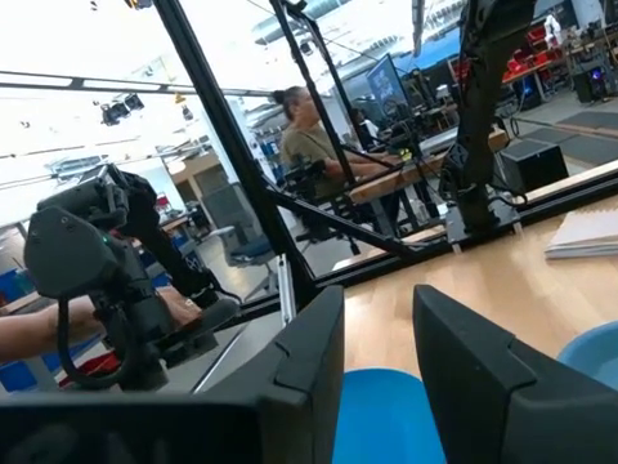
Judging by eye, the surface at x=388, y=170 is 2.0 m from the camera.
Judging by eye, the surface at x=500, y=54 is 0.5 m from the camera.
Judging by eye, the surface at x=577, y=263 is 0.5 m from the camera.
Judging by eye, the surface at x=16, y=299 is 3.0 m from the camera.
Judging by eye, the surface at x=201, y=172 is 5.0 m from the camera.
Judging by eye, the surface at x=272, y=54 is 4.8 m from the camera.
